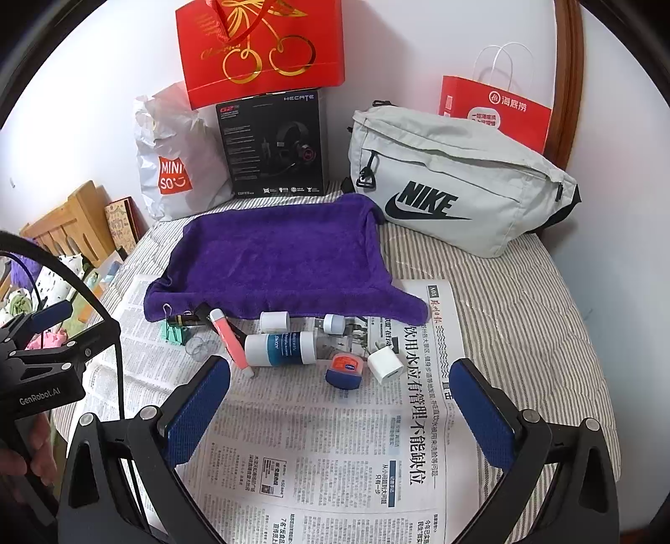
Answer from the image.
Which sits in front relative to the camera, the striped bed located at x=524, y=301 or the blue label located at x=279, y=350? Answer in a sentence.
Of the striped bed located at x=524, y=301 and the blue label located at x=279, y=350, the shallower in depth is the blue label.
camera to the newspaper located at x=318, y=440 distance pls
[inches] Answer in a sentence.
The estimated depth of the newspaper located at x=318, y=440 from the camera is 8.4 in.
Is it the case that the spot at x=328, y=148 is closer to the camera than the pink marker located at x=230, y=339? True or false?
false
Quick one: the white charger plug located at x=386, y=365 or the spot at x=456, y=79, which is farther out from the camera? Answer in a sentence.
Between the spot at x=456, y=79 and the white charger plug located at x=386, y=365, the more distant from the lens is the spot at x=456, y=79.
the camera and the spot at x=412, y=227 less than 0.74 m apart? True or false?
true
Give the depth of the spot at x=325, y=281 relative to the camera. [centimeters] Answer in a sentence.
From where the picture was taken, the spot at x=325, y=281 is about 35.3 cm away.
